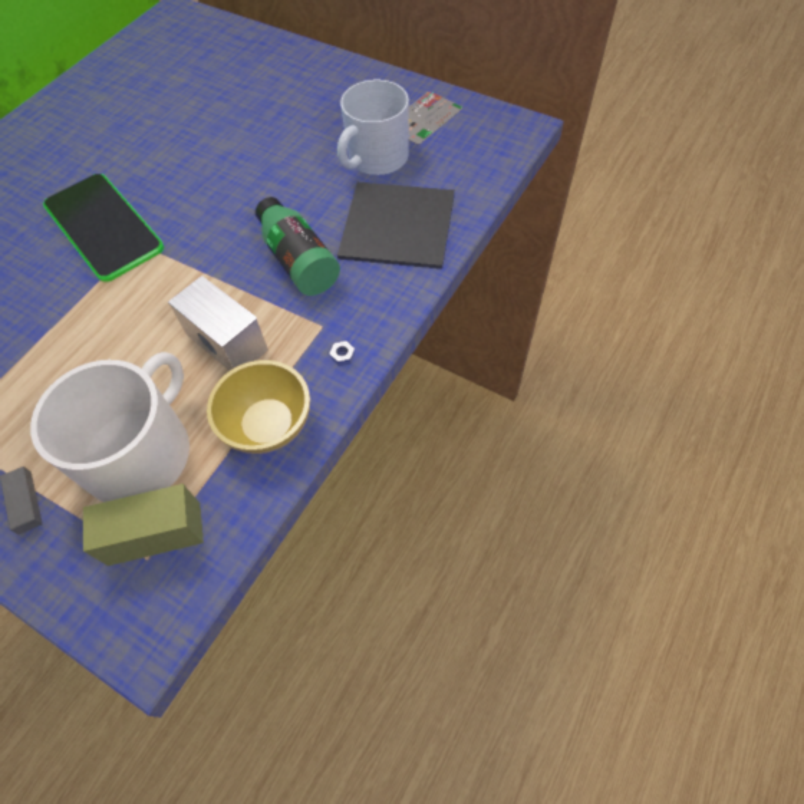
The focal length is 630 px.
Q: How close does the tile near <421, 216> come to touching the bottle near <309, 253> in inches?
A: 0.6
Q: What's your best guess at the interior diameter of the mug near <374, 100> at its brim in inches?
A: 2.7
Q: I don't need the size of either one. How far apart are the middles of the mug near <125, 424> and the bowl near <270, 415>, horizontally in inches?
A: 4.6
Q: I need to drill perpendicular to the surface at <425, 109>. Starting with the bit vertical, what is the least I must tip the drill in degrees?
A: 0
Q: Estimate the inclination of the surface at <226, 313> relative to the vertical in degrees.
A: 90
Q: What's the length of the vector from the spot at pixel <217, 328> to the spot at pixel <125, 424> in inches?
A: 4.7
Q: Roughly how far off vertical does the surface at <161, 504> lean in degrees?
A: 90
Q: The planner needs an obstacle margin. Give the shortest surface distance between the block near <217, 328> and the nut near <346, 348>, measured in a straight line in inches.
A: 2.4
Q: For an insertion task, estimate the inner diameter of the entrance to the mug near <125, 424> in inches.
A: 3.4
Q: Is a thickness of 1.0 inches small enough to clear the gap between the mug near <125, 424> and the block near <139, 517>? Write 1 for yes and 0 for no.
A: 0
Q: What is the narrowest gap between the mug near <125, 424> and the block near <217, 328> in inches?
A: 1.3
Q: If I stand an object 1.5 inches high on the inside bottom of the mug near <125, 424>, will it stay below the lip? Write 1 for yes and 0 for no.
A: 1
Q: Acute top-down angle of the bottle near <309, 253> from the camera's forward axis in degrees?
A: 29
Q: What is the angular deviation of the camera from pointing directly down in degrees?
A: 30
